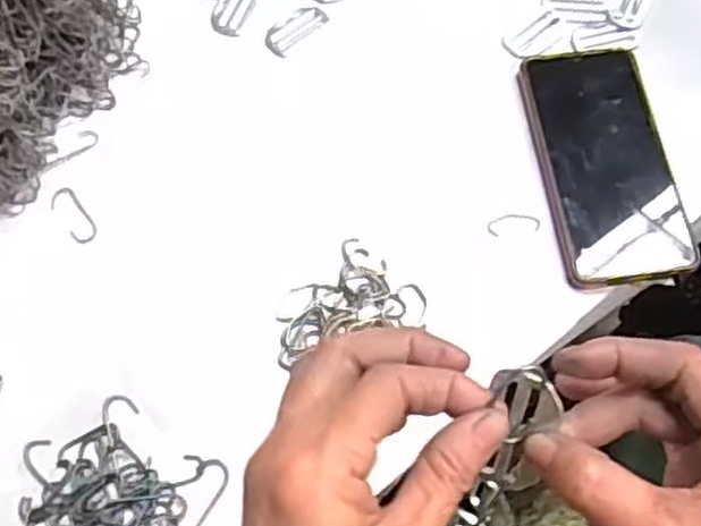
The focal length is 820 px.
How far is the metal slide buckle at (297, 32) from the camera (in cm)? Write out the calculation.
Endpoints: (269, 50), (320, 8)
Actual size: about 4.6 cm
Size in the image = sqrt((320 - 269)^2 + (50 - 8)^2) = 66 px
Distance = focal length * actual size / size in the image = 820 * 4.6 / 66 = 57.2 cm
